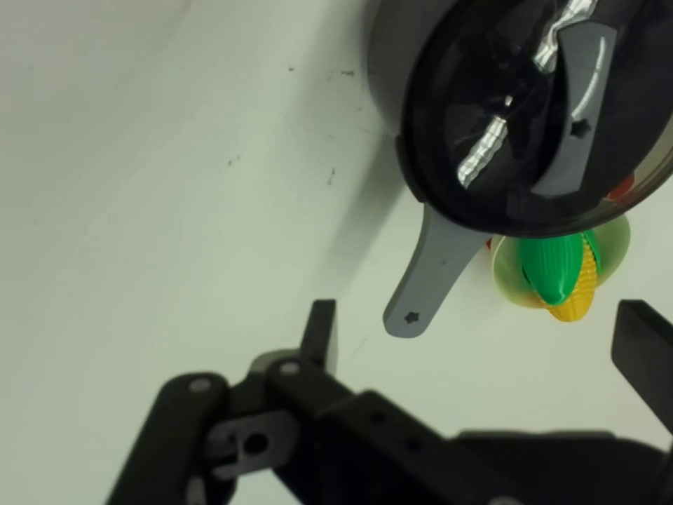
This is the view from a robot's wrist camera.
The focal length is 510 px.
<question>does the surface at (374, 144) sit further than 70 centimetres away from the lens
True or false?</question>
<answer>false</answer>
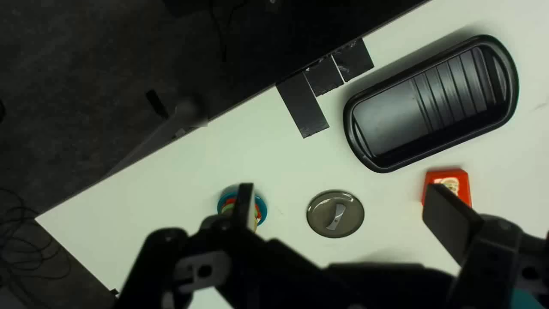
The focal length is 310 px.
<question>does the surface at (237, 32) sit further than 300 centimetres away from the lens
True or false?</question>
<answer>false</answer>
